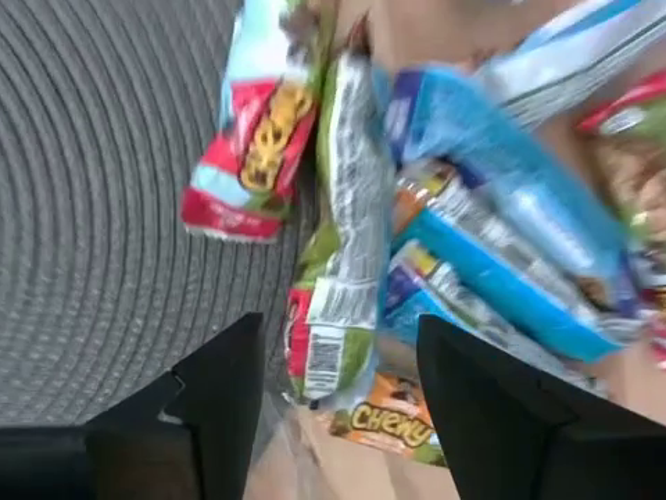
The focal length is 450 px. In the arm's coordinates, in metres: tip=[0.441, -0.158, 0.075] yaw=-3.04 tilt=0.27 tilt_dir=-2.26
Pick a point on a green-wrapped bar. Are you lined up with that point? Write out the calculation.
Green-wrapped bar: at (336, 264)
Spot straight below the gripper: (316, 303)
Error right in the picture ≈ 0.006 m
Error up in the picture ≈ 0.012 m
Picture right, in the arm's axes = (cos(yaw), sin(yaw)) = (cos(-3.04), sin(-3.04)) = (-0.995, -0.101)
Picture up, in the arm's axes = (-sin(yaw), cos(yaw)) = (0.101, -0.995)
Move = error right × picture right + error up × picture up = 0.006 × (-0.995, -0.101) + 0.012 × (0.101, -0.995) = (-0.005, -0.013) m
New position = tip + move = (0.441, -0.158) + (-0.005, -0.013) = (0.436, -0.171) m
Distance to move = √((-0.005)² + (-0.013)²) = 0.014 m
Lined up (within 0.02 m)? 0.014 < 0.02, so yes
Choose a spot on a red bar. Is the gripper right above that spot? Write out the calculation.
Red bar: at (257, 139)
Spot straight below the gripper: (316, 303)
Error right in the picture ≈ -0.016 m
Error up in the picture ≈ 0.049 m
Picture right, in the arm's axes = (cos(yaw), sin(yaw)) = (cos(-3.04), sin(-3.04)) = (-0.995, -0.101)
Picture up, in the arm's axes = (-sin(yaw), cos(yaw)) = (0.101, -0.995)
Move = error right × picture right + error up × picture up = -0.016 × (-0.995, -0.101) + 0.049 × (0.101, -0.995) = (0.021, -0.047) m
New position = tip + move = (0.441, -0.158) + (0.021, -0.047) = (0.462, -0.205) m
Distance to move = √(0.021² + (-0.047)²) = 0.051 m
Lined up (within 0.02 m)? 0.051 ≥ 0.02, so no
